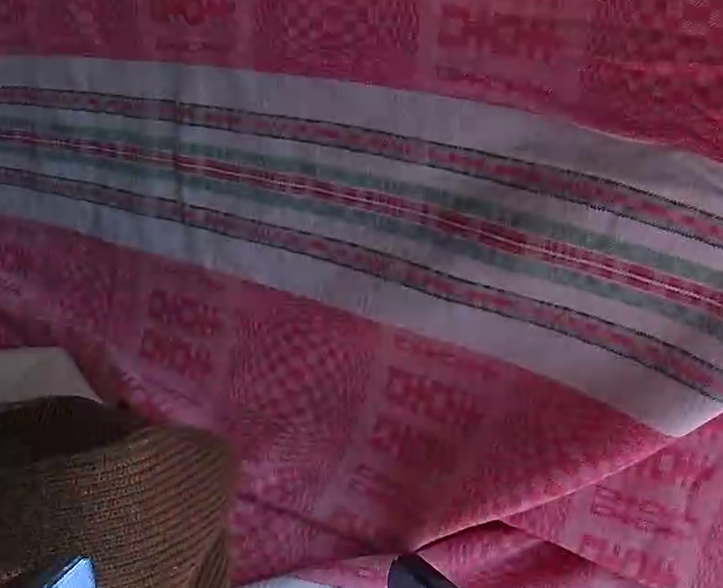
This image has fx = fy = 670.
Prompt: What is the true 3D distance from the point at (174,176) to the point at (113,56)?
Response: 5.6 cm

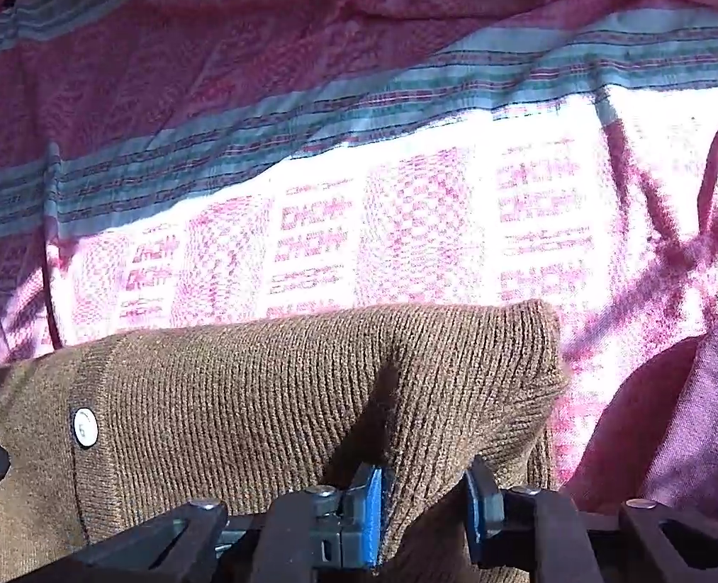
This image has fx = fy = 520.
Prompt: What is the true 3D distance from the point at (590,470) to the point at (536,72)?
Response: 19.2 cm

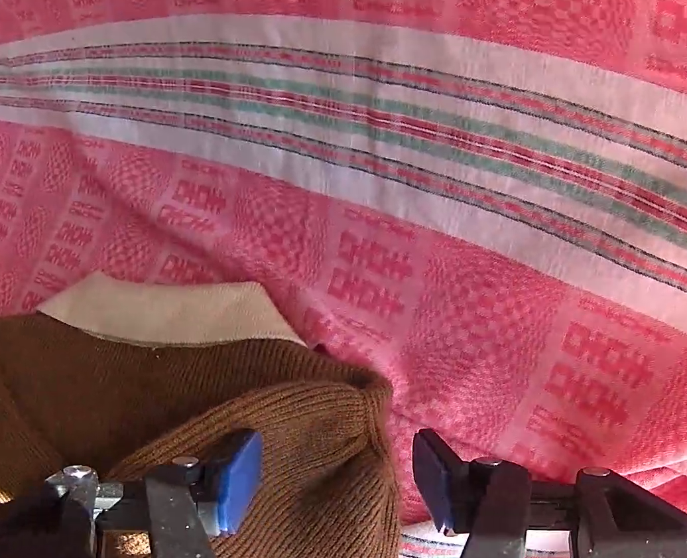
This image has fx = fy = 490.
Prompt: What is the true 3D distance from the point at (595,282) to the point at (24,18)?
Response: 43.2 cm

